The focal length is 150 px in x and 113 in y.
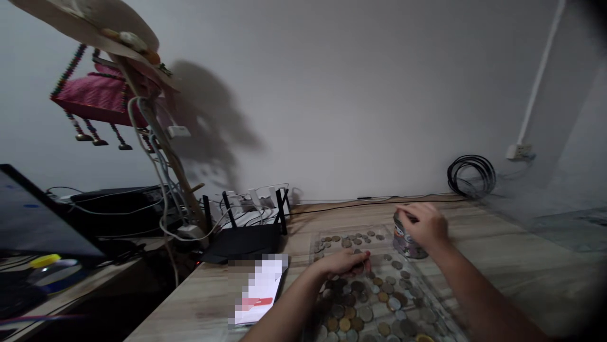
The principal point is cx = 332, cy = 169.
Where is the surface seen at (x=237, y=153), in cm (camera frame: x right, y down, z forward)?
(-42.8, -9.8, 67.4)

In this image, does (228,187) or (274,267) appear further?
(228,187)

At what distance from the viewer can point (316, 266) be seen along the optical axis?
29.2cm

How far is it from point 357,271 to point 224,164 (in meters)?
0.734

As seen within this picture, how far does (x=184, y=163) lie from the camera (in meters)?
0.696

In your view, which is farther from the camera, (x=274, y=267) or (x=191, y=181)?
(x=191, y=181)

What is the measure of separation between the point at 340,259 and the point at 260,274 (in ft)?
0.946

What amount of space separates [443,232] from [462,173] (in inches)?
28.70

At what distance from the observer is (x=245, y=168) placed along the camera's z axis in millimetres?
710

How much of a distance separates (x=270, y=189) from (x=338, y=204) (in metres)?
0.338

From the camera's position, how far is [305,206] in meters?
0.748

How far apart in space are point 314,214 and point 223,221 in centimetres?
36.0

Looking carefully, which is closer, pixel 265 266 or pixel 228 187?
pixel 265 266

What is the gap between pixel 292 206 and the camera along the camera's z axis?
0.762 meters

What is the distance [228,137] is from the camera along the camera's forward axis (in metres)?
0.635

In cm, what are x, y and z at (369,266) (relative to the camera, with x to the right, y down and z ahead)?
(8.1, 28.1, 32.9)

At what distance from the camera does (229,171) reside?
2.290ft

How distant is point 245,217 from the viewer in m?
0.612

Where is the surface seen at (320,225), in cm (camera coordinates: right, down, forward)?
(-4.8, 28.5, 58.5)

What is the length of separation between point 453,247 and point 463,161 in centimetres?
71.2

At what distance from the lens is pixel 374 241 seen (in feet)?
1.575
